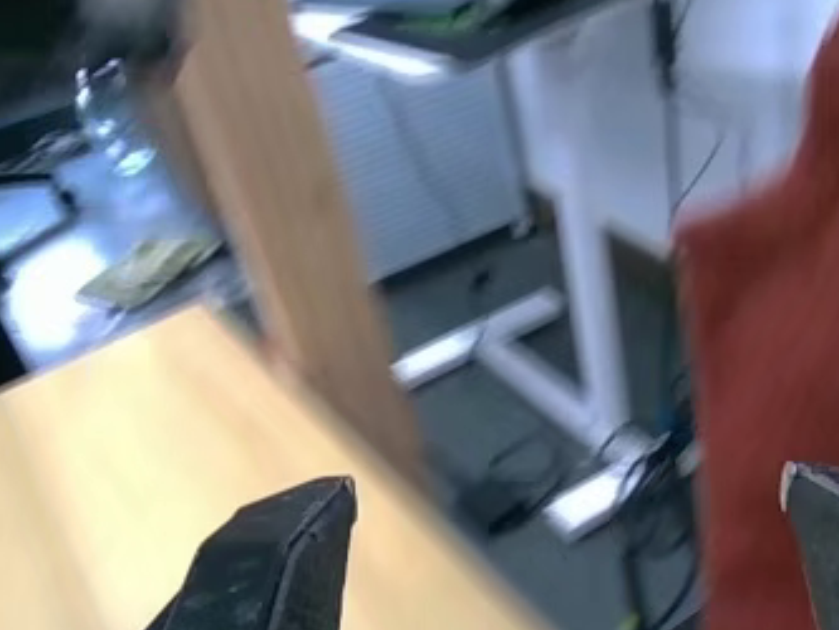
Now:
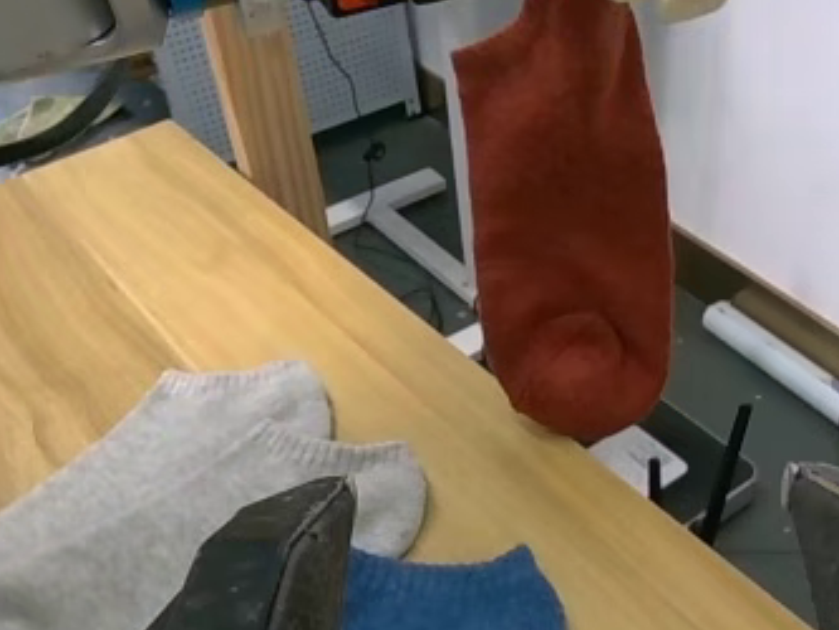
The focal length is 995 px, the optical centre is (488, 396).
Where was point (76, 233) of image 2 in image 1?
[52, 483]
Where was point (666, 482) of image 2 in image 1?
out of view
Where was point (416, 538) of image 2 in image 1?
out of view
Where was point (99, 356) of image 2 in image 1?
out of view
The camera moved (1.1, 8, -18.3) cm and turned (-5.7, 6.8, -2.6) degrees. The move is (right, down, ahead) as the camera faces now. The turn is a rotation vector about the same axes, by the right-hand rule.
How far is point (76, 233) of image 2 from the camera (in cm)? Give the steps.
Match in image 1: (52, 483)
Lens distortion: small
Corrected for the turn = (52, 483) rotated by (5.7, -6.8, 2.6) degrees = (-97, 362)
Parallax in x = -97 − 76 = -173 px
Pixels from centre = -97 − 488 = -585 px
Depth = (focal length × move right − pixels from centre × move ahead) ÷ parallax = (995 × 1.1 − (-585) × (-18.3)) ÷ (-173) = (1094.5 − 10705.5) ÷ (-173) = -9611 ÷ (-173) = 55.6 cm
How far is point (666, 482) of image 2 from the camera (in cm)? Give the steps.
Match in image 1: out of view, so can't triangulate
Depth ≈ 109.5 cm
